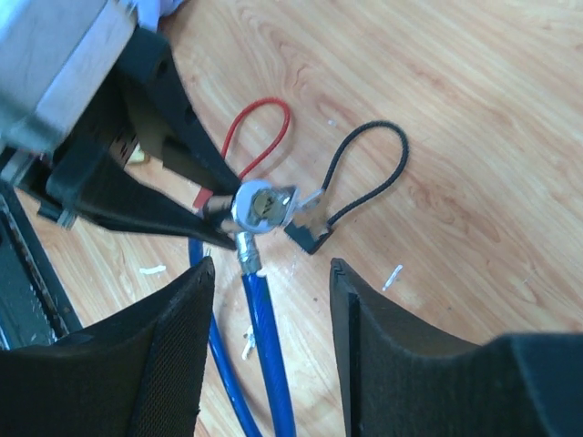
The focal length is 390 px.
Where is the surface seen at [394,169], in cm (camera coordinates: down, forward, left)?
(-4.4, 35.1, -9.3)

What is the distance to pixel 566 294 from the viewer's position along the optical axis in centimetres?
29.1

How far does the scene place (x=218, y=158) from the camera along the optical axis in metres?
0.201

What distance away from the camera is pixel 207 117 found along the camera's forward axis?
0.431m

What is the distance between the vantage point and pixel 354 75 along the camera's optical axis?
1.247 ft

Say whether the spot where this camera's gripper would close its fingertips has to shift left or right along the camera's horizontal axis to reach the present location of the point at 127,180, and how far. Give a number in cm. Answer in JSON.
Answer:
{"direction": "left", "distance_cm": 6.0}

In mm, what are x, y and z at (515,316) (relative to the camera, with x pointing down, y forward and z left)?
(75, 300, -172)

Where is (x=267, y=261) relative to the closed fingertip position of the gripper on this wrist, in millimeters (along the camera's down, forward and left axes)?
(23, 227, 17)

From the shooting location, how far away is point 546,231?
30.2 centimetres

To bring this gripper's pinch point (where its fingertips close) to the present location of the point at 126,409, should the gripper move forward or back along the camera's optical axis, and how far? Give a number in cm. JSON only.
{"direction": "back", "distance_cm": 8.3}

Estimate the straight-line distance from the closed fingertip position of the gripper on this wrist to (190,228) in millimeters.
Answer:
66

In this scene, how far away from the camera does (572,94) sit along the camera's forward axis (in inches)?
12.30

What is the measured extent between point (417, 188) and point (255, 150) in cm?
16.5

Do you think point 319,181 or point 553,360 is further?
point 319,181

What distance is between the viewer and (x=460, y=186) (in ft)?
1.081

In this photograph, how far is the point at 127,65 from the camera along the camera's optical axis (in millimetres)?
141

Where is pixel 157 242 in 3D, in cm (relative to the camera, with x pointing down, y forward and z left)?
(2.6, 42.4, 14.6)

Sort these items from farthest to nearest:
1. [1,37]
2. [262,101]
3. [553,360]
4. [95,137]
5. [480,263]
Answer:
[262,101], [480,263], [95,137], [1,37], [553,360]

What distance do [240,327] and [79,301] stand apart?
0.207m

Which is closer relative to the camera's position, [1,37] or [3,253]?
[1,37]

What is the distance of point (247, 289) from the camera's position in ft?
0.639

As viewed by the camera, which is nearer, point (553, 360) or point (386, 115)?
point (553, 360)

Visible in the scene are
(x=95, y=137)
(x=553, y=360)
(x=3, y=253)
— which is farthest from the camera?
(x=3, y=253)

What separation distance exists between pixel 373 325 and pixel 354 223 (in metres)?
0.274

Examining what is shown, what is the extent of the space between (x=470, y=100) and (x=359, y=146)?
0.102 meters

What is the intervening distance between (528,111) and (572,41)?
0.067 meters

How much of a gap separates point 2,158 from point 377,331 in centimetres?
13.2
